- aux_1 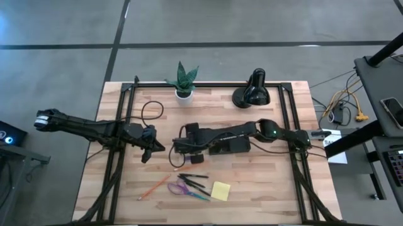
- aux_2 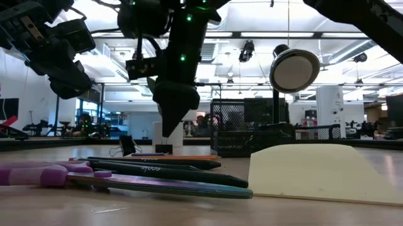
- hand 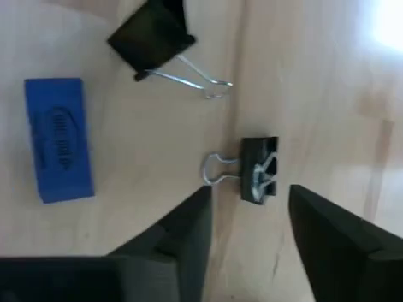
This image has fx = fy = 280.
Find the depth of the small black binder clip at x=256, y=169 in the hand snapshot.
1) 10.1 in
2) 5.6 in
2
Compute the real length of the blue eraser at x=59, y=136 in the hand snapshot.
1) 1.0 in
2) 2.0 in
2
